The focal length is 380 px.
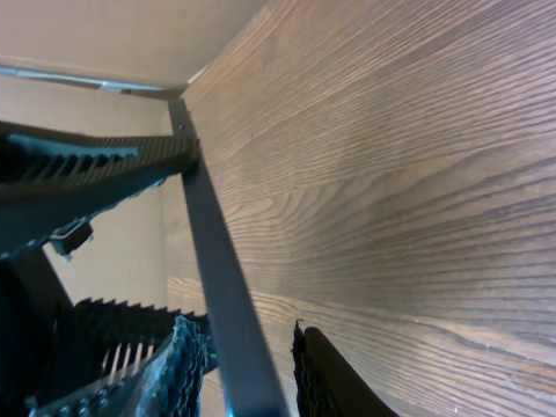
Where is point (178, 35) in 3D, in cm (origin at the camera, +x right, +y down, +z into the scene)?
(-15.5, -27.0, 57.4)

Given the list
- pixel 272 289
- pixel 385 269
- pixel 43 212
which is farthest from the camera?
pixel 272 289

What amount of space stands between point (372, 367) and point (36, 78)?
0.811 meters

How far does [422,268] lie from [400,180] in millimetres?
73

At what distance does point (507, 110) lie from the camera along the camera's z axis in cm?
24.7

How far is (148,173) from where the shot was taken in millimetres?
94

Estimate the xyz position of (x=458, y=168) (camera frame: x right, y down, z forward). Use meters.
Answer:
(0.129, -0.029, 0.275)

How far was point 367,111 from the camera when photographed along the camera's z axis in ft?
1.129

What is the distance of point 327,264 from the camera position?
395 mm

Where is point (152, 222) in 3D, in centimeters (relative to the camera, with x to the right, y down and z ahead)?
(-29.6, 3.4, 87.1)

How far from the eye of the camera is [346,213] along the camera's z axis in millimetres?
369

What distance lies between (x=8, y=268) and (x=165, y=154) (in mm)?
82

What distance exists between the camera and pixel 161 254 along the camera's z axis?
87.3 cm

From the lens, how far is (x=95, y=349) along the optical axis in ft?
0.474

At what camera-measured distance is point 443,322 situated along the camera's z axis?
28.7 cm

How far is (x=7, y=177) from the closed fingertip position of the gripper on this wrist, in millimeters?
84

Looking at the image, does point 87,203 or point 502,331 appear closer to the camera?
point 87,203

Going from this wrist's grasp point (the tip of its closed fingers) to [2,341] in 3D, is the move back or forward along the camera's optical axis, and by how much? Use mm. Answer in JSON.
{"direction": "forward", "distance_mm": 28}

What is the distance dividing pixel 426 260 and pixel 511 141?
0.103 metres

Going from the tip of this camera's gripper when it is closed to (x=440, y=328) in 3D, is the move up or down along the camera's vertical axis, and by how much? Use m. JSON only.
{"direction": "down", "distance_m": 0.056}

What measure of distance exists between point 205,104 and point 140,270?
0.422m

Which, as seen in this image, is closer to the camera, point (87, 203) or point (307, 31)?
point (87, 203)

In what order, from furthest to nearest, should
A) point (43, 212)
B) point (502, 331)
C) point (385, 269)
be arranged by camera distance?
point (385, 269), point (502, 331), point (43, 212)

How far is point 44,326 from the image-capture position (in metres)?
0.143

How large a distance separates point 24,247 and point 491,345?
0.279 meters

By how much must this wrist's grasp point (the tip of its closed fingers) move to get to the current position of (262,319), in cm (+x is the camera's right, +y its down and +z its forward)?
(-1.6, 11.4, 40.8)
